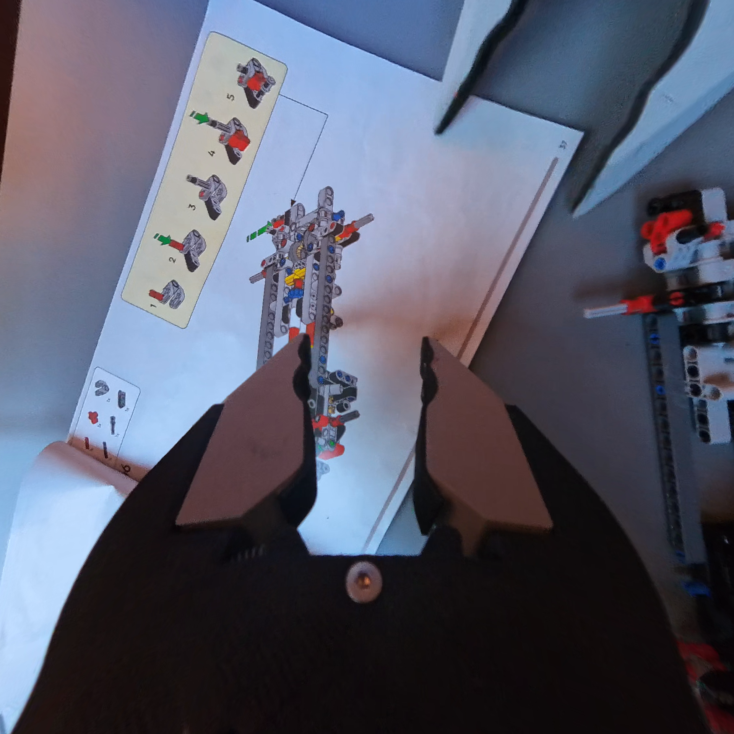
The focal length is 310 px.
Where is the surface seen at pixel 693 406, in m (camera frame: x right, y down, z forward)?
(0.157, 0.019, 0.148)

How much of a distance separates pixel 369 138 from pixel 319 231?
0.05 metres

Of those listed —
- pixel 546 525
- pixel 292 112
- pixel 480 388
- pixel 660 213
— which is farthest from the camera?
pixel 292 112

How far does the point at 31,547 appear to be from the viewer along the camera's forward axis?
179 mm

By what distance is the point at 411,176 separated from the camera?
15.4 centimetres

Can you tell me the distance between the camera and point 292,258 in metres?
0.16

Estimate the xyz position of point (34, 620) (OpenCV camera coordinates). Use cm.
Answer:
(-20.2, 15.4, 18.7)

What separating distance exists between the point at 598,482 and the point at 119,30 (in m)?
0.35

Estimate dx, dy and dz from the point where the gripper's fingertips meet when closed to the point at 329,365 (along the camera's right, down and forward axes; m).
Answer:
(-0.020, 0.014, 0.012)

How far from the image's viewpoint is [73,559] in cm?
17.5

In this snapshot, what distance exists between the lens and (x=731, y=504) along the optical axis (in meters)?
0.15

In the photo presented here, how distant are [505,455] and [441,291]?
100 mm

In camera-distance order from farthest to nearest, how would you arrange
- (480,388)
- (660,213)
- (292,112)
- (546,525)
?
(292,112) > (660,213) > (480,388) > (546,525)

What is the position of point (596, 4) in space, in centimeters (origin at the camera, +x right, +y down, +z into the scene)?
(10.5, -16.6, 14.1)

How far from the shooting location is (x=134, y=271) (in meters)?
0.17

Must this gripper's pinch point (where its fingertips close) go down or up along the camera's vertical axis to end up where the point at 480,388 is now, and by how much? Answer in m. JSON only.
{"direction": "down", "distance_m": 0.022}

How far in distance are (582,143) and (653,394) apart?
0.409 feet

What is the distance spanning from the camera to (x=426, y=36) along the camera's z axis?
0.15 m

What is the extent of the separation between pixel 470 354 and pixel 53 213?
0.25 m

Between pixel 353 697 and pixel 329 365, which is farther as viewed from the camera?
pixel 329 365

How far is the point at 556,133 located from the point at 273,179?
0.14m

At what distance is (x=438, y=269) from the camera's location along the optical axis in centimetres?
15.5

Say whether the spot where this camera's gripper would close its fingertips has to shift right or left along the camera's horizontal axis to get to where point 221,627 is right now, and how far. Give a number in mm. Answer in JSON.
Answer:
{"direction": "left", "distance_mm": 21}

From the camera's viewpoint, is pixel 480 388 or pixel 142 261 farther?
pixel 142 261

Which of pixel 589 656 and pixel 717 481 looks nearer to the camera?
pixel 589 656

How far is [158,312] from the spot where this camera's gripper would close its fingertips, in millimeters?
120

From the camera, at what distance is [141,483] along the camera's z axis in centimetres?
6.9
